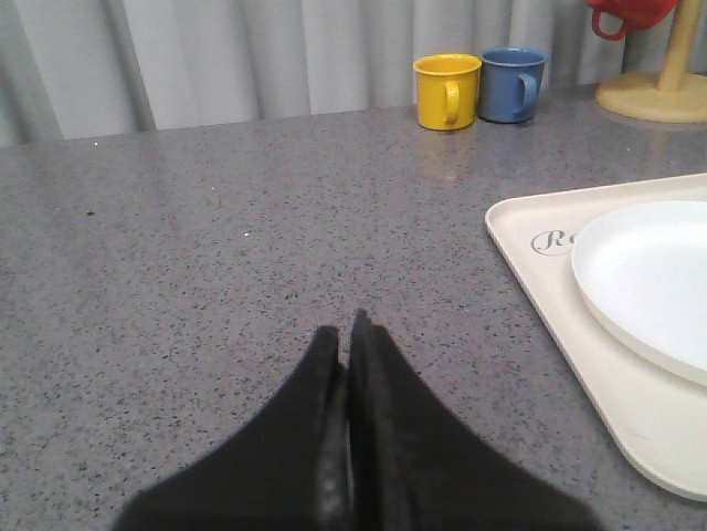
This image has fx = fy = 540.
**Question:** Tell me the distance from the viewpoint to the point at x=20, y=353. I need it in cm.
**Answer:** 36.3 centimetres

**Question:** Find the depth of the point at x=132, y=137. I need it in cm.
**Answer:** 68.7 centimetres

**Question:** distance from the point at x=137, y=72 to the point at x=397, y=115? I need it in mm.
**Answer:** 328 millimetres

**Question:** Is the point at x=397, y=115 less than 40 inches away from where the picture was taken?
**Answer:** yes

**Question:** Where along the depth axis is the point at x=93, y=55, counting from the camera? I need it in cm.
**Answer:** 65.0 centimetres

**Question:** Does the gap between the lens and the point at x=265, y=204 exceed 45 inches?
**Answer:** no

